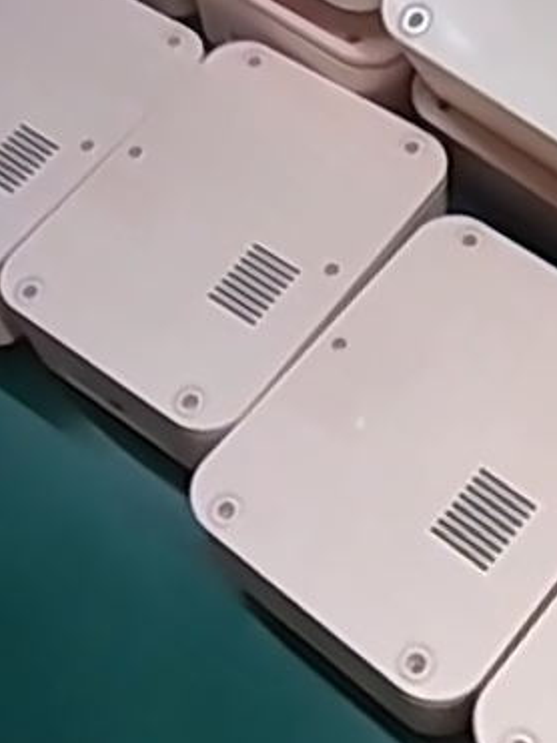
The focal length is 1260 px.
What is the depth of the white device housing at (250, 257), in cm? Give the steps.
Edges: (370, 101), (85, 394)
Physical span ≈ 13.6 cm
Apparent span = √((370 - 85)² + (394 - 101)²) = 409 px
Distance from the camera = focal length × physical span / apparent span = 1260 × 13.6 / 409 = 41.9 cm
